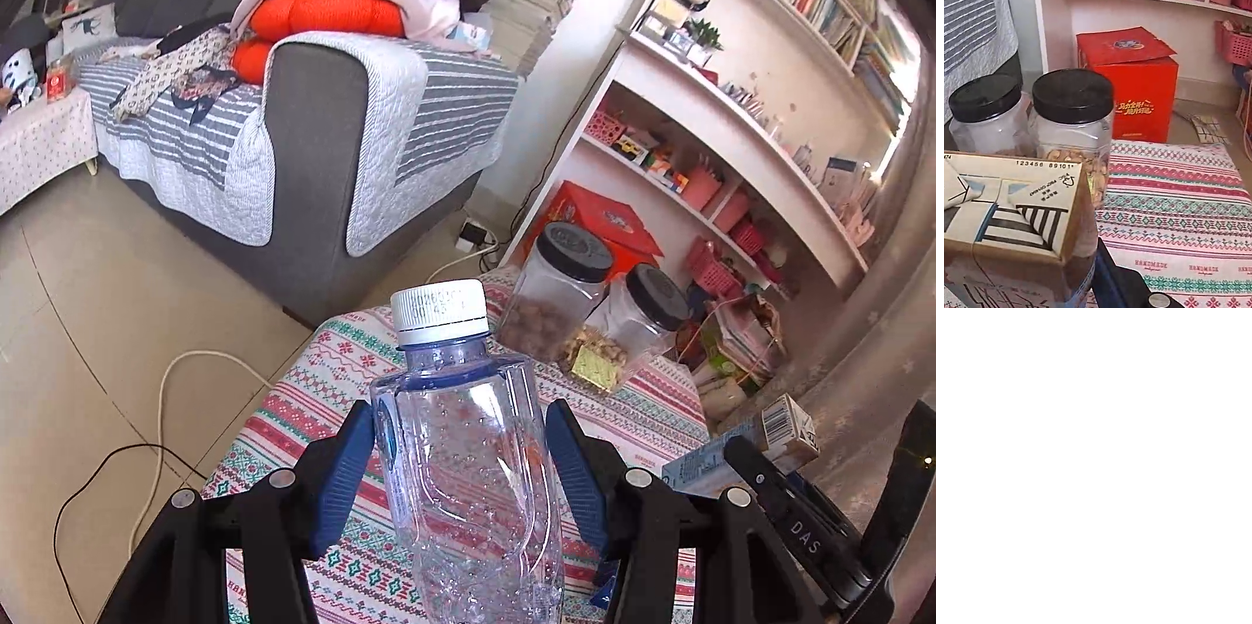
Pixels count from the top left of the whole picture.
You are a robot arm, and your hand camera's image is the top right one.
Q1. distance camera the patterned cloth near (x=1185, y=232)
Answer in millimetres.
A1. about 370mm

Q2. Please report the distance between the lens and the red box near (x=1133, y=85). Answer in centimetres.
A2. about 81.0cm

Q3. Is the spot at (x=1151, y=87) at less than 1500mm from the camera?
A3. yes

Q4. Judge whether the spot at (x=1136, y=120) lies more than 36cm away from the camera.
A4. yes

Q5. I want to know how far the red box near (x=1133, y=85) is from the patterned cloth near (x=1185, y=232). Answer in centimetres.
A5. about 52.8cm

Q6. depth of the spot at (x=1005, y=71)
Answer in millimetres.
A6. about 987mm

